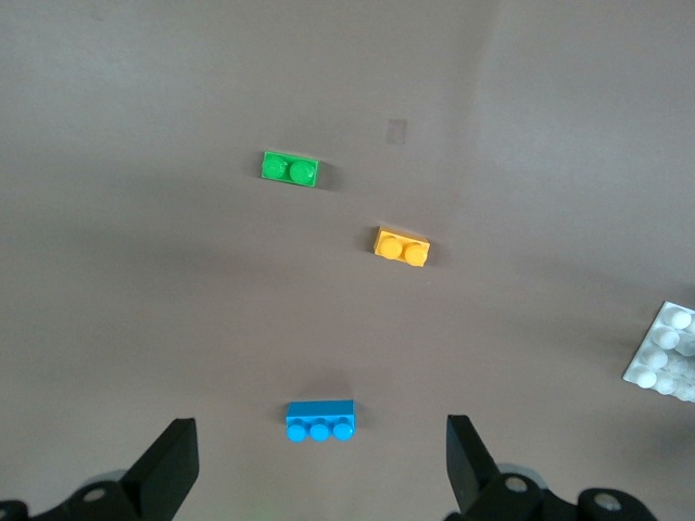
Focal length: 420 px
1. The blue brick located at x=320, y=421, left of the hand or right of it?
Relative to my fingers, the blue brick located at x=320, y=421 is on my left.
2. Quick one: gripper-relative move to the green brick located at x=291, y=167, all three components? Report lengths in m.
The gripper-frame move from the fingertips to the green brick located at x=291, y=167 is 0.058 m to the left, 0.145 m up and 0.331 m forward.
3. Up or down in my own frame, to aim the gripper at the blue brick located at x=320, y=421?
To aim directly at the blue brick located at x=320, y=421, the end effector must shift, in its own frame, down.
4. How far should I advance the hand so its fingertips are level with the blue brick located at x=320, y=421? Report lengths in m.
Projected onto the approach axis, the distance from the fingertips to the blue brick located at x=320, y=421 comes to 0.396 m.
